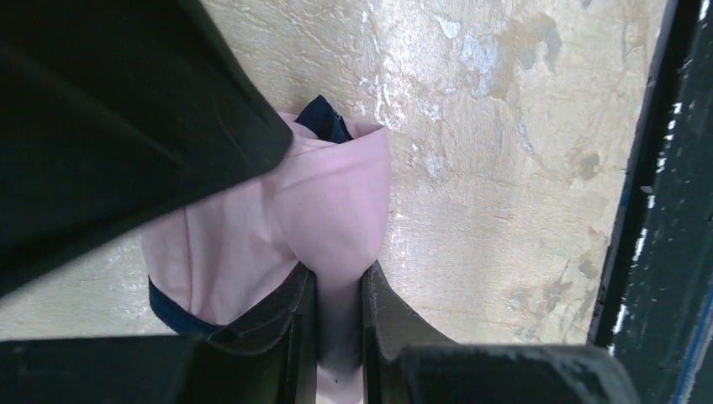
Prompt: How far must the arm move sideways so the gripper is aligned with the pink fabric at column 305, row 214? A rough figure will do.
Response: 11 mm to the left

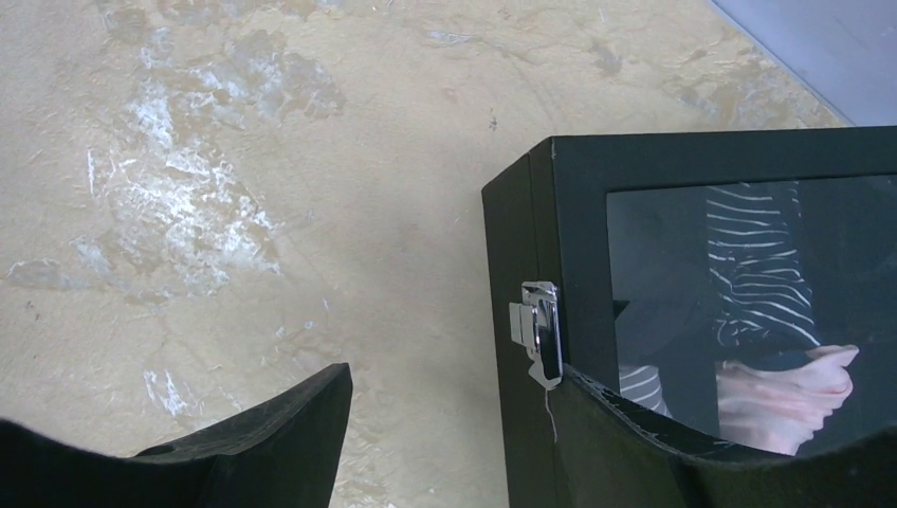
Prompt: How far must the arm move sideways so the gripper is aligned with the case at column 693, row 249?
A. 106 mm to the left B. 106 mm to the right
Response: B

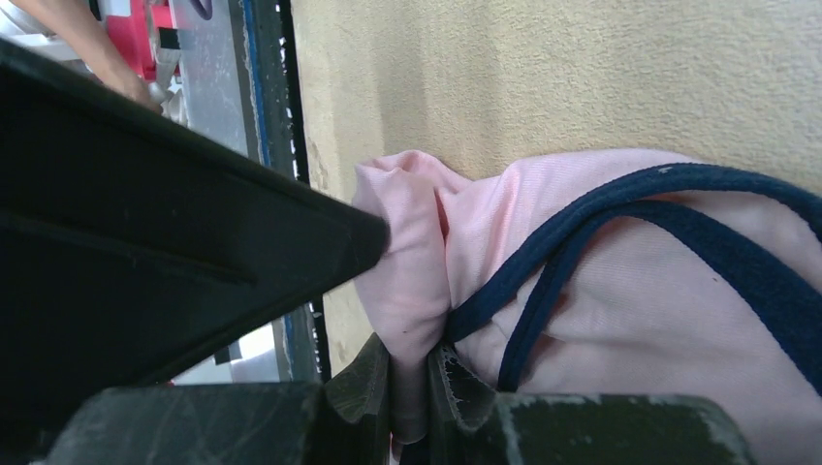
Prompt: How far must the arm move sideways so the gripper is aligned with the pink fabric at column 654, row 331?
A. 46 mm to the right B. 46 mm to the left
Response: A

